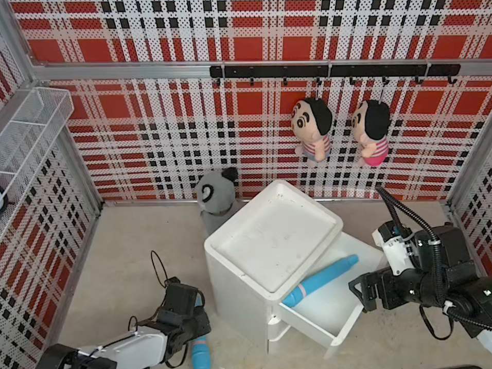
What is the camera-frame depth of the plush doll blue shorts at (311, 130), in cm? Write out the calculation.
True size ≈ 16.4 cm
Edge pixels: (311, 97), (311, 162)
Apparent size = 162 − 97 = 65 px
Focal length ≈ 380 px
Distance from the camera = focal length × true size ÷ apparent size = 380 × 16.4 ÷ 65 = 95.9 cm
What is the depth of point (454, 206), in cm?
125.7
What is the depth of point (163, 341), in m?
0.645
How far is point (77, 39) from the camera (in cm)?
87.0
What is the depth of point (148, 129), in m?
1.075
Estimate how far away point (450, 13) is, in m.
0.836
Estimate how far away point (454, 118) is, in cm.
105.5
